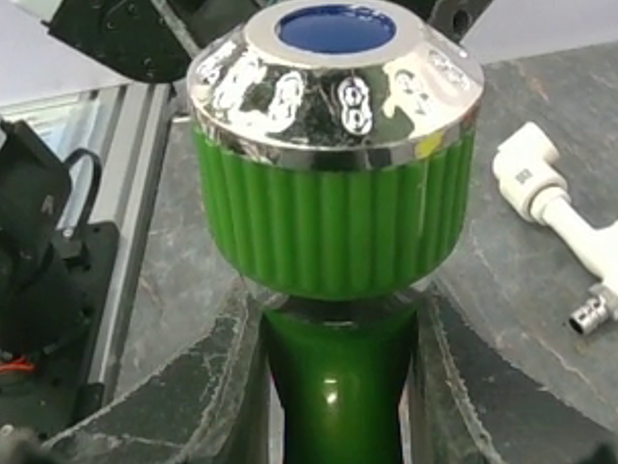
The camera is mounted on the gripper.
<question>Let me know the depth of the surface at (x=452, y=287).</question>
<answer>The camera is 20.3in from the surface at (x=452, y=287).</answer>
<question>Please tell me the depth of the chrome cap near (x=336, y=149) as seen from the camera.</question>
<answer>It's roughly 3.4in from the lens.</answer>
<question>How far is the all-white faucet from me, looking through this camera?</question>
<answer>The camera is 18.9in from the all-white faucet.</answer>
<question>Depth reading at the surface at (x=368, y=86)?</question>
<answer>Estimated at 3.5in.</answer>
